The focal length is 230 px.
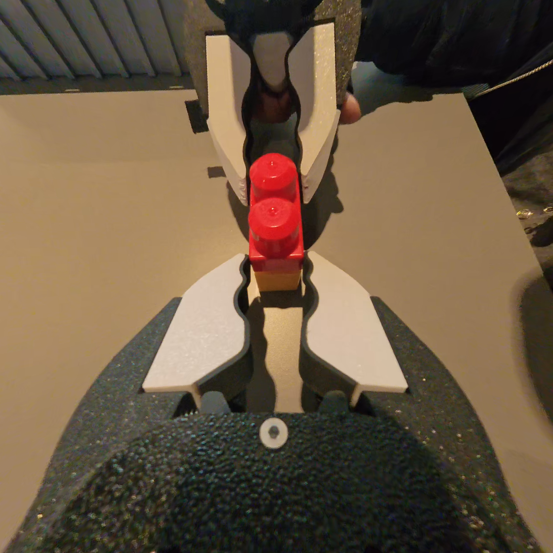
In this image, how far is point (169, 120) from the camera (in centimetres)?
25.9

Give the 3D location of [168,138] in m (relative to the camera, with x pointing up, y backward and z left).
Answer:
(0.148, -0.249, 0.116)

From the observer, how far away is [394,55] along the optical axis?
0.784 ft

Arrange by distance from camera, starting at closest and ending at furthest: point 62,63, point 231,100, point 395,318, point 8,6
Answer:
point 395,318 < point 231,100 < point 8,6 < point 62,63

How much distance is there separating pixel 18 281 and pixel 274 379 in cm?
22.4

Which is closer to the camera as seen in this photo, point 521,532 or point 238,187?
point 521,532

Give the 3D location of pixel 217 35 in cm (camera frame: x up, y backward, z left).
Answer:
(13.7, -13.2, 3.3)

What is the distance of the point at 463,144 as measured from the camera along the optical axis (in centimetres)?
24.4

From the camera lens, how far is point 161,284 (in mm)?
191

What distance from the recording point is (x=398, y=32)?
21.9 centimetres

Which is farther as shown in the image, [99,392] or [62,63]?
[62,63]

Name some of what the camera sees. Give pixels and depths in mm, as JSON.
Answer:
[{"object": "tan table", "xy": [104, 209], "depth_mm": 217}, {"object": "red two-stud block", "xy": [274, 227], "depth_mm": 114}, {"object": "grey ribbed panel", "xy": [90, 36], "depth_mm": 249}, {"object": "yellow block", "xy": [278, 279], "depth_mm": 157}]

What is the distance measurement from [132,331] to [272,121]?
0.204 metres

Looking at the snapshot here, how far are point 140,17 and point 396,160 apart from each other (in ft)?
0.981

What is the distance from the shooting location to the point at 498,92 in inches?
10.26

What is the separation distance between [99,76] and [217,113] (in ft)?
0.870

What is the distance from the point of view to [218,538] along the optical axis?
0.120ft

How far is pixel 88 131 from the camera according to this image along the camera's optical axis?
25.3cm
